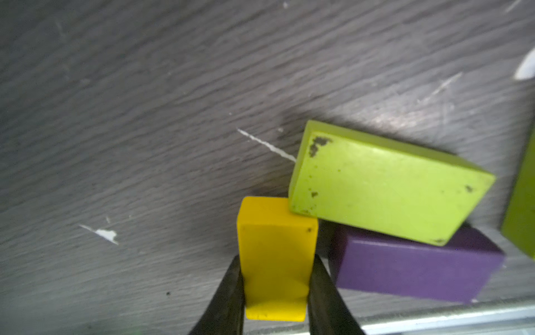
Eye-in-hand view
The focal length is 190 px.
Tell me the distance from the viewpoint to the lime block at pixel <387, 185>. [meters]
about 0.061 m
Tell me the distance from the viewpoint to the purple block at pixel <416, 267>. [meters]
about 0.075 m
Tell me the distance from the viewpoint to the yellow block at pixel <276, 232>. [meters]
about 0.067 m
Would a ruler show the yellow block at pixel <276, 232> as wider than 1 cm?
yes
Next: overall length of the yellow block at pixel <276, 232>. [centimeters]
about 5.6 cm
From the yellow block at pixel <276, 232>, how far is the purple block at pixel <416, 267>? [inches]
about 2.3 in
